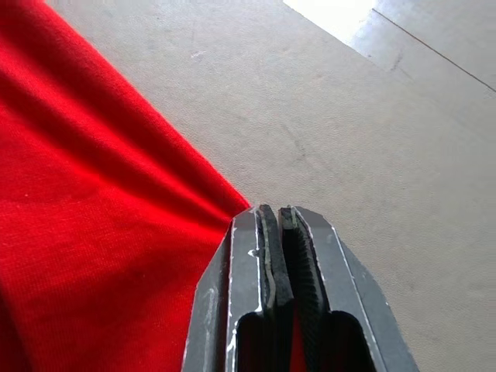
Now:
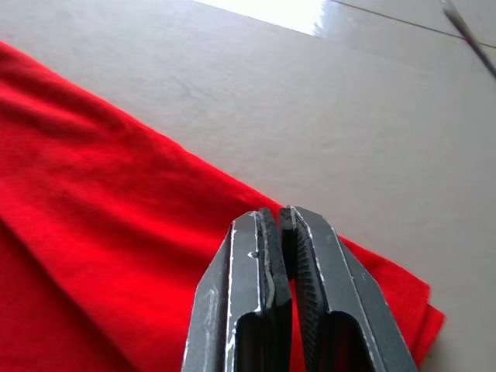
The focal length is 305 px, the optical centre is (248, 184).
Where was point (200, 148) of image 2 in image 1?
hidden
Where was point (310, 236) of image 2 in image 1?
on the gripper
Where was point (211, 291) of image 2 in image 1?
on the gripper
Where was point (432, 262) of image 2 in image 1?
out of view
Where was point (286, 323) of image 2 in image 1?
on the gripper
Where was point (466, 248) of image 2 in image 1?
out of view
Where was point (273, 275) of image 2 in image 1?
on the gripper
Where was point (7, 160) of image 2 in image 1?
out of view
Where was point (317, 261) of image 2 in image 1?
on the gripper
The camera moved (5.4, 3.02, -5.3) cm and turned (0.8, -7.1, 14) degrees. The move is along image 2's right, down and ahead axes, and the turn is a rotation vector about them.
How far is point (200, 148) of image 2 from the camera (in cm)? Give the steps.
In image 1: hidden, so can't triangulate
Depth by eye ≈ 14.8 cm
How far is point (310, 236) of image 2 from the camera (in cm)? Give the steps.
In image 1: it moves with the camera, so can't triangulate
Depth by eye ≈ 7.7 cm
